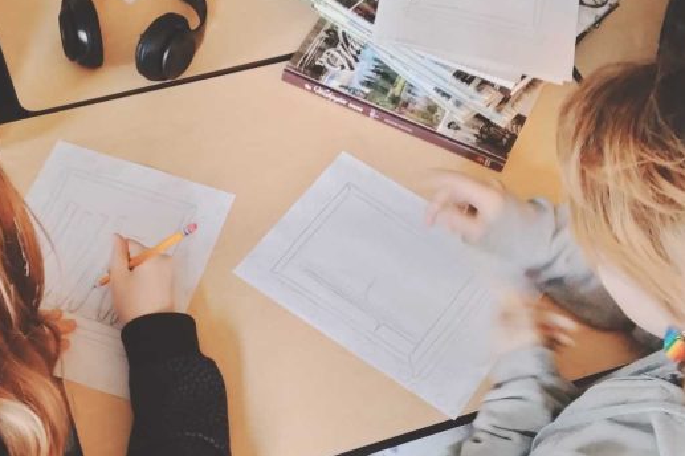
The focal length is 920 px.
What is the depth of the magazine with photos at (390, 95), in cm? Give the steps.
Endpoints: (300, 47), (515, 142)
Actual size ≈ 28.5 cm
Size in pixels = √((515 - 300)² + (142 - 47)²) = 235 px
Depth = focal length × actual size / size in pixels = 920 × 28.5 / 235 = 111.6 cm
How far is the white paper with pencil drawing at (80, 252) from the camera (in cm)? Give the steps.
Endpoints: (146, 165), (69, 381)
Actual size ≈ 25.5 cm
Size in pixels = √((146 - 69)² + (381 - 165)²) = 229 px
Depth = focal length × actual size / size in pixels = 920 × 25.5 / 229 = 102.4 cm
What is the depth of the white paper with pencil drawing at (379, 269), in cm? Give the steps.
Endpoints: (270, 228), (487, 372)
Actual size ≈ 28.3 cm
Size in pixels = √((487 - 270)² + (372 - 228)²) = 260 px
Depth = focal length × actual size / size in pixels = 920 × 28.3 / 260 = 100.1 cm
